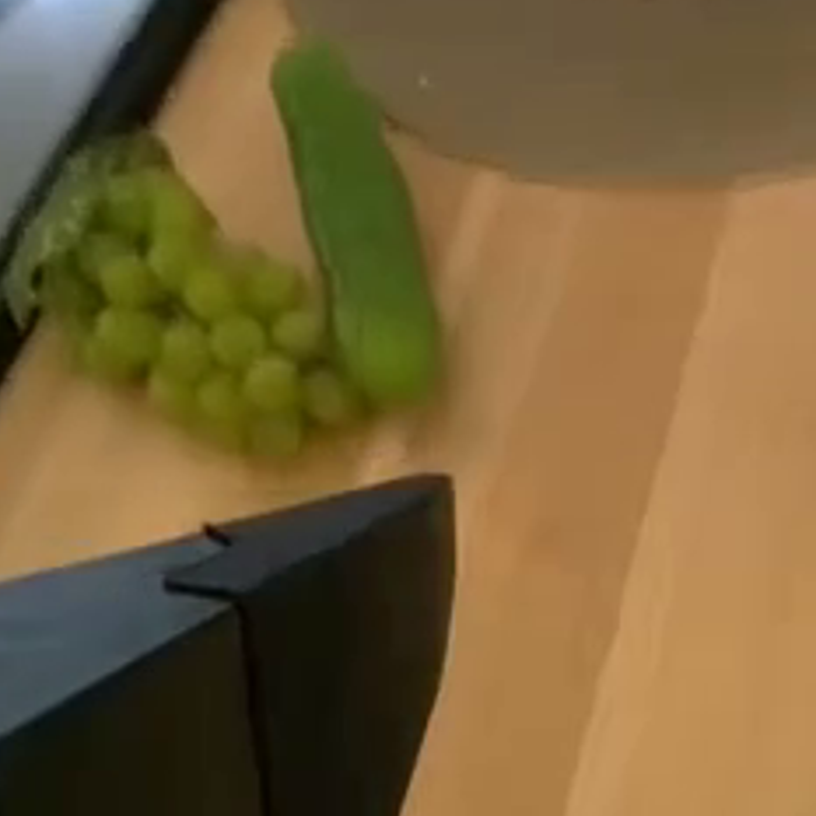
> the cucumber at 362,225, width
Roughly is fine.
The physical width of the cucumber at 362,225 comes out to 3 cm.
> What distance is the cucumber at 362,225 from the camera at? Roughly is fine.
The cucumber at 362,225 has a depth from the camera of 38 cm.
